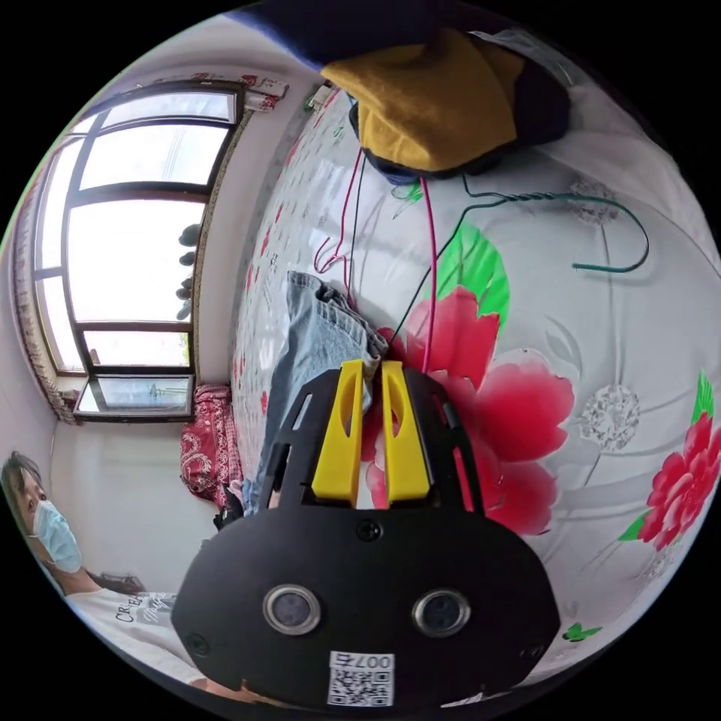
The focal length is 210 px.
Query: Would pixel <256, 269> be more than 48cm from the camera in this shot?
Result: yes
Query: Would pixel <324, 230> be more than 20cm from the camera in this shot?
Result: yes
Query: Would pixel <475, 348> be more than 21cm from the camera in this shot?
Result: no
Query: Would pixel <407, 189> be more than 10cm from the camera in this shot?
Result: yes
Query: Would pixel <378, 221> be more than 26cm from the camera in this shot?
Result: no
